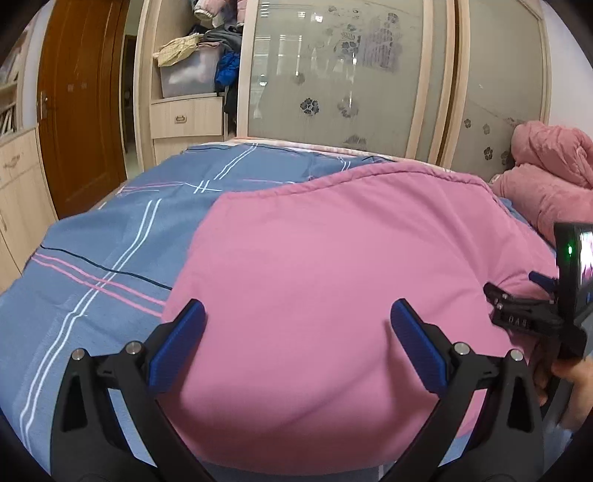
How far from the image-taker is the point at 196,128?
0.919 metres

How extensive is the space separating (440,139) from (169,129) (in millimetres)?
1321

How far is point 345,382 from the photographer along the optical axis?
0.324 feet

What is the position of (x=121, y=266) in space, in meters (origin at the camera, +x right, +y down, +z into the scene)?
(-0.209, 0.034, 0.215)

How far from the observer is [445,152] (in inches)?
35.01

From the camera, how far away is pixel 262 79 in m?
0.768

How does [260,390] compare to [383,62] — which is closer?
[260,390]

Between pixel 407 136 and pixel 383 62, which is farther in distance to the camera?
pixel 407 136

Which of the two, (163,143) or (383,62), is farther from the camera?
(163,143)

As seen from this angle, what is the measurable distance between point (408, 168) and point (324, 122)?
0.744 metres

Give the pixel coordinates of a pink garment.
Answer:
(334, 281)

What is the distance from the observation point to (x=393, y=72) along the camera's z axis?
0.697 m

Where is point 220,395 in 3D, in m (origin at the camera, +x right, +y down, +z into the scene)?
(-0.037, 0.077, 0.088)

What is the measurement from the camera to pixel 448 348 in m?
0.067

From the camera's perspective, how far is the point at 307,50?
0.679m

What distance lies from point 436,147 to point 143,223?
3.802 ft

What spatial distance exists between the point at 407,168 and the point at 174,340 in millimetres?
278

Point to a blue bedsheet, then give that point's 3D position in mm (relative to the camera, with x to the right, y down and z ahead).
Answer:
[111, 237], at (-264, 0, 251)

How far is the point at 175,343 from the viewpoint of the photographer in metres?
0.079

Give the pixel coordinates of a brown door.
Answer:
(81, 104)
